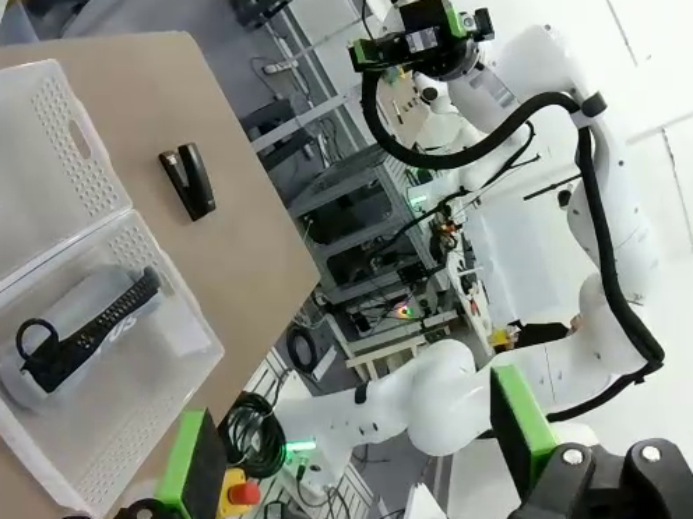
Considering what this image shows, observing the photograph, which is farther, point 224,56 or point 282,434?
point 224,56

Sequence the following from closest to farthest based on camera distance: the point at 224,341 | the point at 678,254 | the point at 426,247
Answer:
the point at 224,341 → the point at 426,247 → the point at 678,254

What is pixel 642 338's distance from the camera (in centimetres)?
62.6

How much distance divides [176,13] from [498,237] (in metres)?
2.007

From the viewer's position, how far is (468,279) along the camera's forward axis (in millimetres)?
2626

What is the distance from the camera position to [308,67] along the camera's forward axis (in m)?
3.349

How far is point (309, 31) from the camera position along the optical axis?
3248mm

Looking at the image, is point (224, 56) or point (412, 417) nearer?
point (412, 417)

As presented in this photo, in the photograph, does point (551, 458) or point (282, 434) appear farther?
point (282, 434)

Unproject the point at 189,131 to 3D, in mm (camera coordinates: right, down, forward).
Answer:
(-261, -214, 800)

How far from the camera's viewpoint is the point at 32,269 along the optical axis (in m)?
0.434

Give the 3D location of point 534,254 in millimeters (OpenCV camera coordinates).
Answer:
(990, -25, 2550)

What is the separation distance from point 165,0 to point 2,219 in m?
2.151

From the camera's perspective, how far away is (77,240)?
18.72 inches

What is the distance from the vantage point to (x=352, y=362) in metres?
2.817

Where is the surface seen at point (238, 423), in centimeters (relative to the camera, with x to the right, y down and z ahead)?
(-18.7, 28.6, 83.9)

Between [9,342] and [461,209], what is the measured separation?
240.1 cm

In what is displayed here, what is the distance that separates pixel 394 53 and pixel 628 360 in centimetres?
54.3

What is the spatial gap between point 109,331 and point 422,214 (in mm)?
2098

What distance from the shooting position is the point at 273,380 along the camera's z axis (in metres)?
0.987

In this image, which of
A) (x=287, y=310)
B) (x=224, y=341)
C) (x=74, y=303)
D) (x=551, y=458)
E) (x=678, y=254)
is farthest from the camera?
(x=678, y=254)

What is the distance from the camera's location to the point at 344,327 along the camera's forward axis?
9.521ft

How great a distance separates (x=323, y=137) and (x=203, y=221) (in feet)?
9.246
